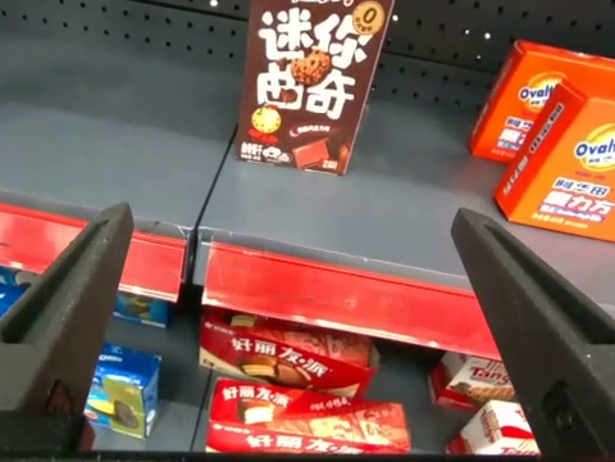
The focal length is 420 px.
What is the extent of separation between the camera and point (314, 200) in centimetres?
29.1

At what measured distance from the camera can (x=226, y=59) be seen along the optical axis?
1.467 ft

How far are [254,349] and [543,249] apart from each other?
0.380m

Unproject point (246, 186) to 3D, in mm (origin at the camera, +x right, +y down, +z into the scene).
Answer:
(-43, -30, 288)

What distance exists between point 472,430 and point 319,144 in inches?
17.26

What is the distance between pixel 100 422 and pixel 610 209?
1.856 feet

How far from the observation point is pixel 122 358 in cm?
45.5

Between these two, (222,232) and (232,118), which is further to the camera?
(232,118)

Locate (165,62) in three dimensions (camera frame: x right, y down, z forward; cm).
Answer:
(-15.2, -18.0, 43.5)

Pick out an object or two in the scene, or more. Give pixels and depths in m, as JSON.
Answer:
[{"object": "brown box", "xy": [314, 84], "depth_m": 0.281}]

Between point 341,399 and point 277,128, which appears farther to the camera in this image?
point 341,399

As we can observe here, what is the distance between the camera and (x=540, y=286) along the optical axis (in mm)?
98

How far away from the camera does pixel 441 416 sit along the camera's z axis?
24.38 inches

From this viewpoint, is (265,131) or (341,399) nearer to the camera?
(265,131)

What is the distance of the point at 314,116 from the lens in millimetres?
294

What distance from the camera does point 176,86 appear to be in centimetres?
39.4

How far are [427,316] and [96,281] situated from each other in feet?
0.685

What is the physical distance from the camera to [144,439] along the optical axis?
0.511 m
